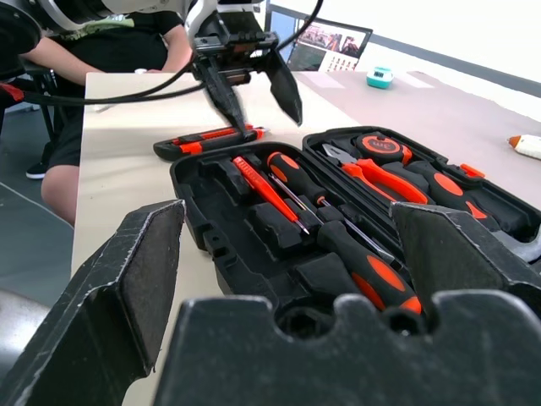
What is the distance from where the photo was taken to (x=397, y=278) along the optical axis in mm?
218

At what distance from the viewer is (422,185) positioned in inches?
13.04

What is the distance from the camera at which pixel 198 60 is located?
27.9 cm

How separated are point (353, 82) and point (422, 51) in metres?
0.312

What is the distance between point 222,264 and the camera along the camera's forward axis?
0.722 feet

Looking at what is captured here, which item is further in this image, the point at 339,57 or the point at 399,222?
the point at 339,57

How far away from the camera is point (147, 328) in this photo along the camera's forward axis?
0.067 m

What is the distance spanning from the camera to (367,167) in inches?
13.72

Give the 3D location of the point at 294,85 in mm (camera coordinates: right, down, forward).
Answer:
(24, -104, 299)

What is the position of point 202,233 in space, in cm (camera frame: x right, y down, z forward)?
(-4.8, 2.4, 24.7)

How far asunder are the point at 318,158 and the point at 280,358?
32.2 centimetres

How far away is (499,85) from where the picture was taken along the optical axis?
781 millimetres

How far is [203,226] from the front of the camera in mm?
246

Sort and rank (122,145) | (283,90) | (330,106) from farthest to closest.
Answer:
1. (330,106)
2. (122,145)
3. (283,90)

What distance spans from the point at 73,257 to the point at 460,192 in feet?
1.133

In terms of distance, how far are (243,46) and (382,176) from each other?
183 mm

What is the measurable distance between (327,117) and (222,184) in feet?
0.920

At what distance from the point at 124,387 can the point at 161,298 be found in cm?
1.9

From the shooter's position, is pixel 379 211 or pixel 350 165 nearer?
pixel 379 211

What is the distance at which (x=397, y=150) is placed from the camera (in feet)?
1.260

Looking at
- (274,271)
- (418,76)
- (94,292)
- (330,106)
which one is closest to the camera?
(94,292)

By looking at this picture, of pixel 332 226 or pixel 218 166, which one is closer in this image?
pixel 332 226

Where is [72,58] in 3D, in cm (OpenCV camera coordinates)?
(-58.3, -42.6, 98.6)
